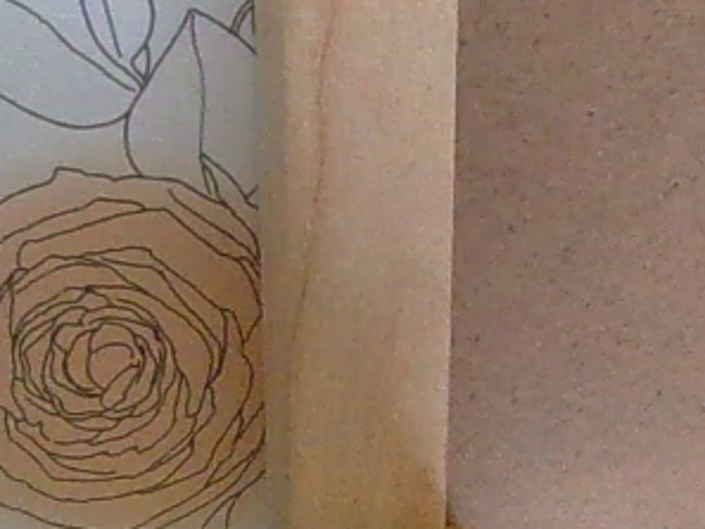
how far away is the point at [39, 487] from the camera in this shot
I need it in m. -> 0.093 meters
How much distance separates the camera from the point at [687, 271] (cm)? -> 10.3 centimeters
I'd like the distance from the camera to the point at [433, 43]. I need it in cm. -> 8.4 centimeters
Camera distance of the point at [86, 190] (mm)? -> 88 millimeters
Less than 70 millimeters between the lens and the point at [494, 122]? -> Nope
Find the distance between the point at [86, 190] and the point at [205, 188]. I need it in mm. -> 11 millimeters
